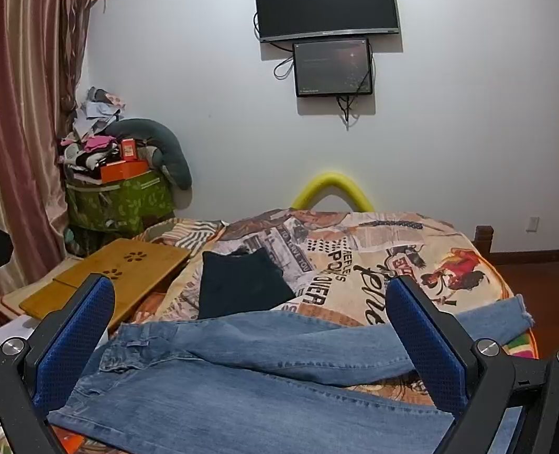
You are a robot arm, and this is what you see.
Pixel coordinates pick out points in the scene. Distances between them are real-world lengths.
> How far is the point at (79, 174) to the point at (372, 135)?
around 1628 mm
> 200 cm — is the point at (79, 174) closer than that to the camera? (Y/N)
Y
